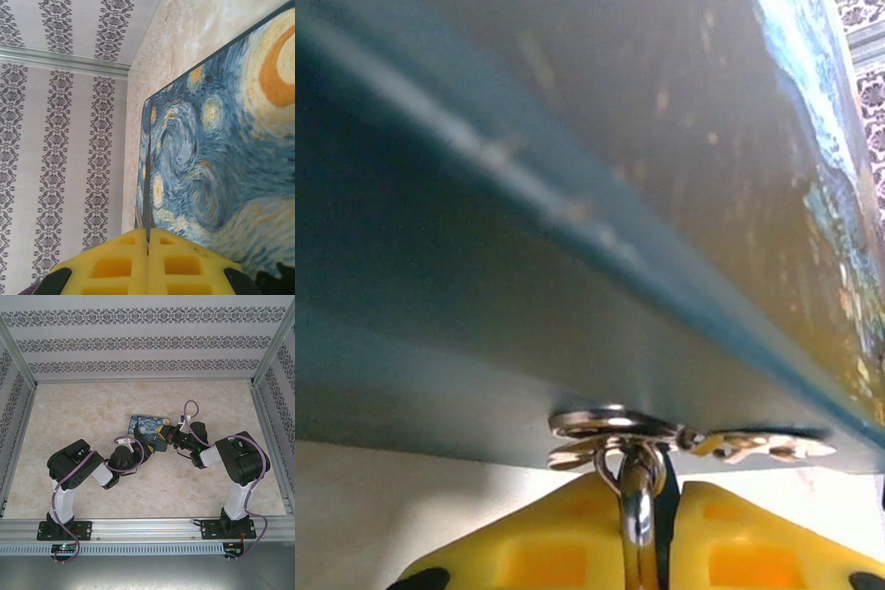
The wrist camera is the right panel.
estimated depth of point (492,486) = 5 in
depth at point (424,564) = 3 in
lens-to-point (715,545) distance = 3 in
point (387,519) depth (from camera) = 4 in
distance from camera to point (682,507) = 3 in
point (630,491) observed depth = 3 in
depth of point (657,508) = 3 in
